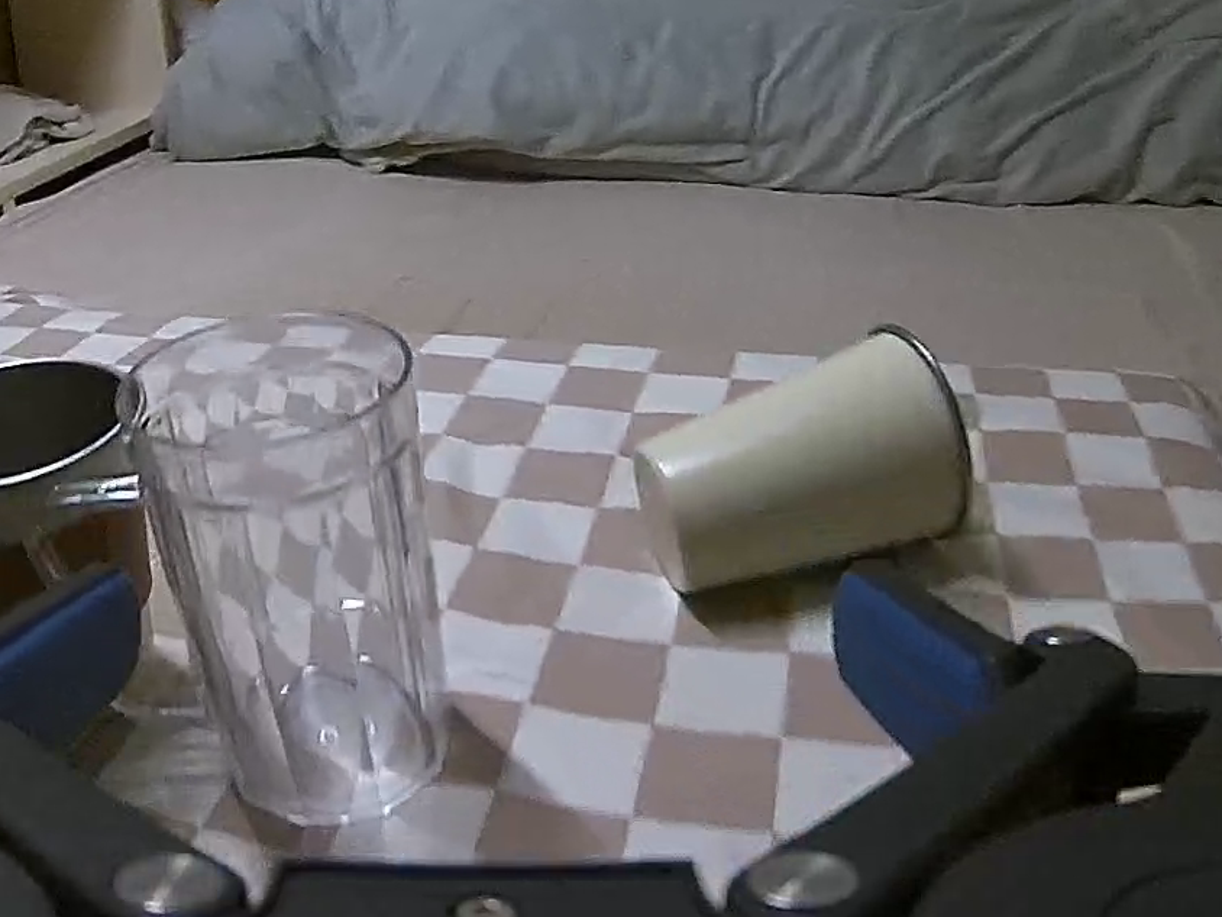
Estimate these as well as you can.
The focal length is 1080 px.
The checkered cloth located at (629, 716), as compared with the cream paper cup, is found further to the left in the image.
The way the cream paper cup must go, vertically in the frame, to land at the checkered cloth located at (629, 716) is down.
